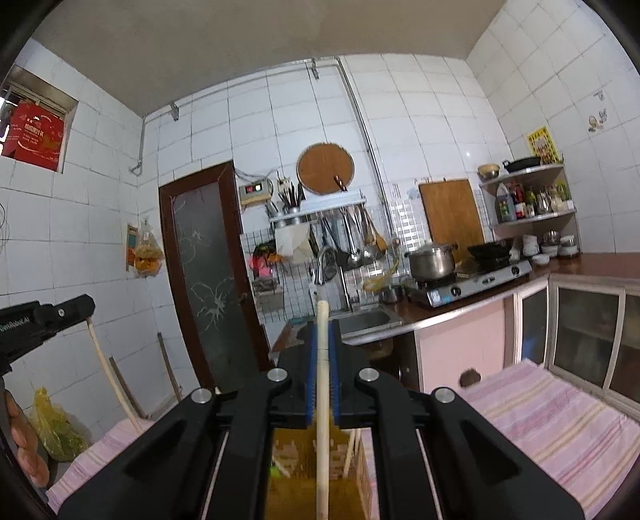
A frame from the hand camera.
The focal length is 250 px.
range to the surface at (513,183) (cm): 133
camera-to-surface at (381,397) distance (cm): 6
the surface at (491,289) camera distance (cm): 103
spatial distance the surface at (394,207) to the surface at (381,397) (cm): 157
